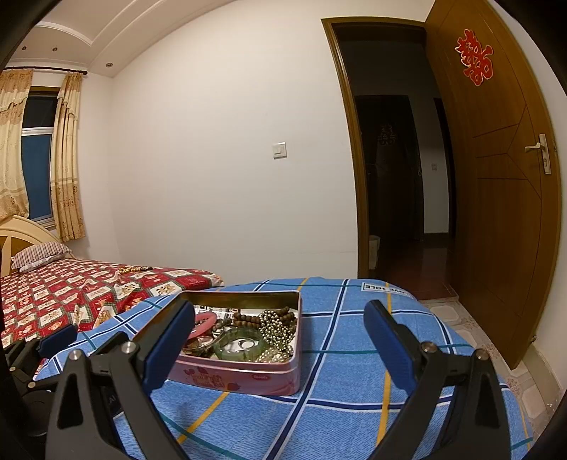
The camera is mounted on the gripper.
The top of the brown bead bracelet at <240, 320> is 1.2 inches above the work surface.
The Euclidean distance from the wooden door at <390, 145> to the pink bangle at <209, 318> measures 115.9 inches.
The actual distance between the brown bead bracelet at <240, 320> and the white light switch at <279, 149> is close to 47.3 inches.
